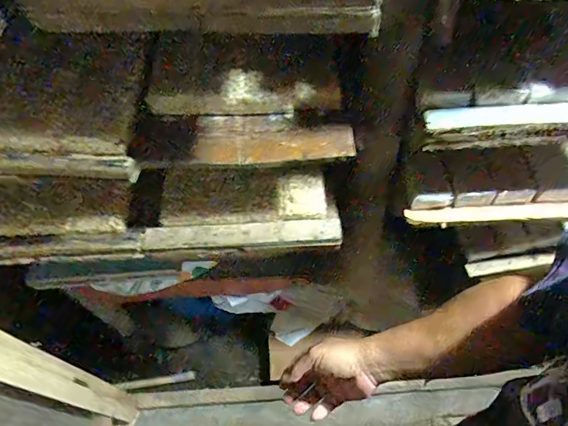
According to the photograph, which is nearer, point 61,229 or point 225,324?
point 61,229

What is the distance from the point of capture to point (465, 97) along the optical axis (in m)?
0.520

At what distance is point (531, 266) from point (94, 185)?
2.715 ft

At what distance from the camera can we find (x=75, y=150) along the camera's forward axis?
63.1cm

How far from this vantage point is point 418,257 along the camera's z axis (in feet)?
2.863

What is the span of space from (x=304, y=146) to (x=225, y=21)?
0.199 meters

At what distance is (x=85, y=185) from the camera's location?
690 mm

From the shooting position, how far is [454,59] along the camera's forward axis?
1.581ft

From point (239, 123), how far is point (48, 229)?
379mm

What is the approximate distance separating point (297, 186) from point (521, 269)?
50.2 centimetres

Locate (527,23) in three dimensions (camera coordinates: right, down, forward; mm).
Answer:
(254, -197, 409)

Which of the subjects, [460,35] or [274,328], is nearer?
[460,35]

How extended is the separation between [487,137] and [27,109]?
61.8 cm

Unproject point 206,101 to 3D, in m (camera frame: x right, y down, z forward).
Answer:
(-0.106, -0.153, 0.574)

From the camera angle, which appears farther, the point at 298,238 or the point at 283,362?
the point at 283,362

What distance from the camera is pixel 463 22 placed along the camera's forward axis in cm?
42.0

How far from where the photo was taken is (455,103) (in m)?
0.528

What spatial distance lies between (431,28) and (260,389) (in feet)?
3.711

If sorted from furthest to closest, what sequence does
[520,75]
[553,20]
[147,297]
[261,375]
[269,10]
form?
[261,375] > [147,297] > [520,75] > [553,20] > [269,10]

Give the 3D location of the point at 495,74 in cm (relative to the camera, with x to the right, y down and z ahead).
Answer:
(26.5, -17.4, 49.5)

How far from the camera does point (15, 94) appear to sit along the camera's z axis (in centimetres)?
56.1

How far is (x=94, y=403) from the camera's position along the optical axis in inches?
39.21

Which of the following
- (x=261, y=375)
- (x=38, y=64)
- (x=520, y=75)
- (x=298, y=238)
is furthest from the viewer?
(x=261, y=375)
